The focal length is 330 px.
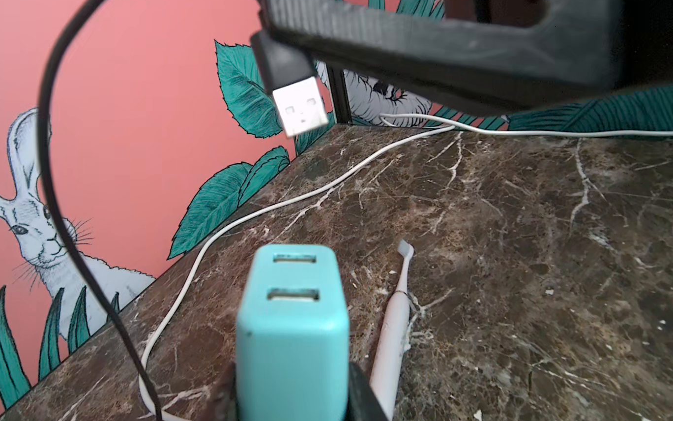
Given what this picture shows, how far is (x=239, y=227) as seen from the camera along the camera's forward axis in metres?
0.573

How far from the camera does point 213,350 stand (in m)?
0.390

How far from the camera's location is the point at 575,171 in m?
0.511

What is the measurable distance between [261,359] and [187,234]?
57.0 centimetres

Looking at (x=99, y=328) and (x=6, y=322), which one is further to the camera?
(x=99, y=328)

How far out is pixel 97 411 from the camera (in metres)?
0.354

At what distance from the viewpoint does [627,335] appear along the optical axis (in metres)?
0.329

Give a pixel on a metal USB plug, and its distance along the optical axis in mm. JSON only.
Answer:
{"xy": [302, 111], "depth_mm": 86}

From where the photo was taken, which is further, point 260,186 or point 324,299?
point 260,186

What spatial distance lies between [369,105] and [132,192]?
58.0 cm

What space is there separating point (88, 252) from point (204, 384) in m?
0.274

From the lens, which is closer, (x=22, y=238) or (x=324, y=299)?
(x=324, y=299)

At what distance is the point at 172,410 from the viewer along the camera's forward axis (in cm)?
34.2

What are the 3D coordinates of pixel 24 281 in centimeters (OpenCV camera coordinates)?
(-41.8, 8.9, 39.9)

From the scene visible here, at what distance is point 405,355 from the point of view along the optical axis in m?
0.348

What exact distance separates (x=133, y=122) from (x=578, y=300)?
0.598m

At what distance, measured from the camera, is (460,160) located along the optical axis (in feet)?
1.950

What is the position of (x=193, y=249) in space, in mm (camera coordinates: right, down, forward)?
(-270, 68, 596)
